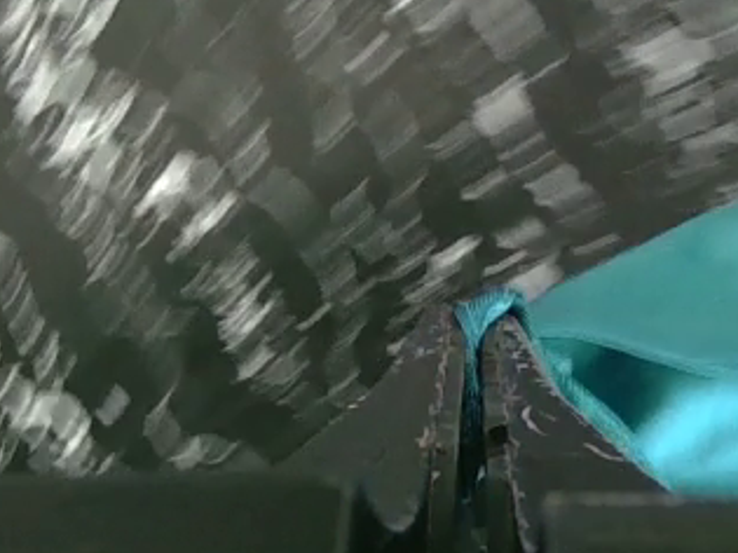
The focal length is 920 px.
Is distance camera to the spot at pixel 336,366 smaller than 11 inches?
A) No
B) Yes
A
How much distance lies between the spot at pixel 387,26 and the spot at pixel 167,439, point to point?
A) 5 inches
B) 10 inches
B
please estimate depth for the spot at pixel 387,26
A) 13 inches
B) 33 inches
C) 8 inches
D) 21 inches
D
